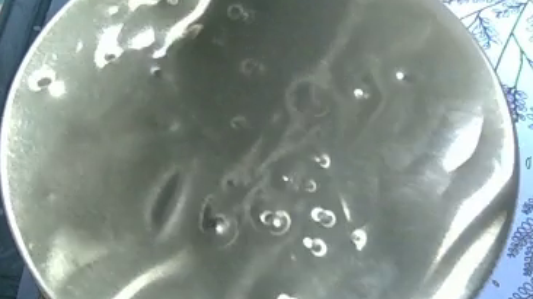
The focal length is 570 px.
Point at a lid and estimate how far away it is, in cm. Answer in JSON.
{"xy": [259, 152], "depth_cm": 8.9}
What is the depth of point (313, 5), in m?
0.098
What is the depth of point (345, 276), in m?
0.082
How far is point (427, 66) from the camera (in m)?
0.094
